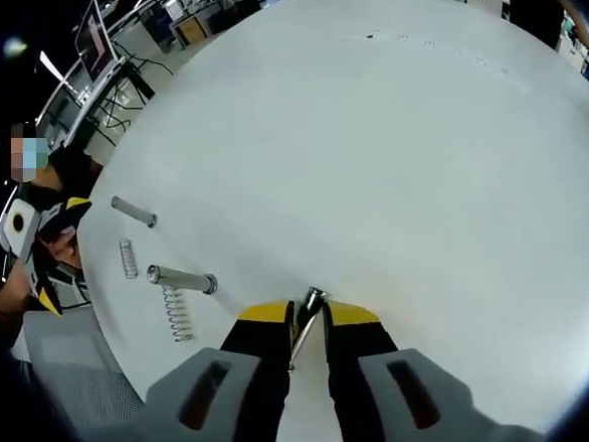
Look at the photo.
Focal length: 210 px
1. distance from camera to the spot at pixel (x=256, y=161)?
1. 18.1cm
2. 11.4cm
1
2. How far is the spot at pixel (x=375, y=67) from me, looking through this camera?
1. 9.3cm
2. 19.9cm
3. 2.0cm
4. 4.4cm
2
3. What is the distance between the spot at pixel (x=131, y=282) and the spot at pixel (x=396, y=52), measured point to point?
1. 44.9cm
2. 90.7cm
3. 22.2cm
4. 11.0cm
1
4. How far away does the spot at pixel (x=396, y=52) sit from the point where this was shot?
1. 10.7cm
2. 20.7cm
2
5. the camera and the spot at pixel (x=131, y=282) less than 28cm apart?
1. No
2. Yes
2
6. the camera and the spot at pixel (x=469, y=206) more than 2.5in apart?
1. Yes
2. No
1
